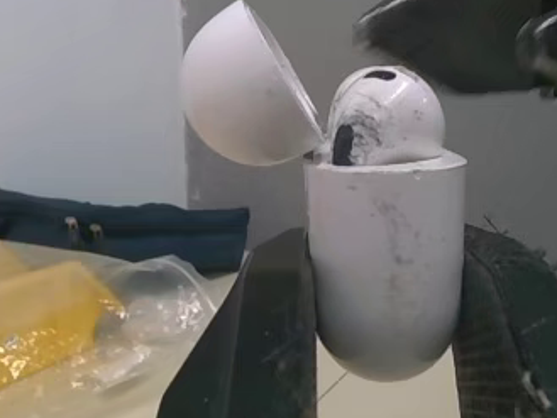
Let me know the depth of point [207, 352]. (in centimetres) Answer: It's 7.1 cm away.
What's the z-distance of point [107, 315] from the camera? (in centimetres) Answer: Around 49.0 cm.
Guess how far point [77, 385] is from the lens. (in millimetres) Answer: Roughly 444 mm from the viewpoint.
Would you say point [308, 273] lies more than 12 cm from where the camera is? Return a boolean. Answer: false
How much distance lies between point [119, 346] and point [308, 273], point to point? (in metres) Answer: Straight line: 0.423 m.
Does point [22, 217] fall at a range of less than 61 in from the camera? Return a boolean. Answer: true
